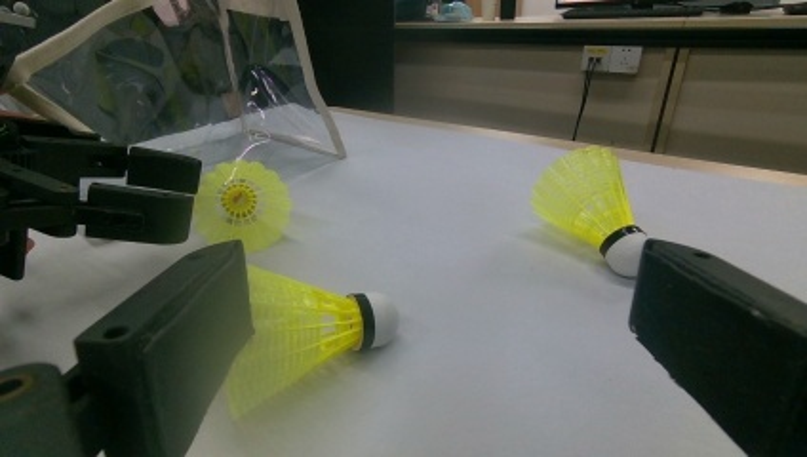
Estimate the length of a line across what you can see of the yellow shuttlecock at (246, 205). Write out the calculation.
Actual span ≈ 6.0 cm
Edges: (198, 193), (287, 215)
Span in pixels = √((287 − 198)² + (215 − 193)²) = 92 px
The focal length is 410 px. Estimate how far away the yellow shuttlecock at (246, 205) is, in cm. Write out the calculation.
Depth = focal length × actual span / span in pixels = 410 × 6.0 / 92 = 26.7 cm
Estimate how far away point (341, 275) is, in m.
0.260
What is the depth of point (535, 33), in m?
1.417
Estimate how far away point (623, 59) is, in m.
1.280
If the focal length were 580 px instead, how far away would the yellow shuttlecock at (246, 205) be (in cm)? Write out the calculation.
Depth = focal length × actual span / span in pixels = 580 × 6.0 / 92 = 37.8 cm
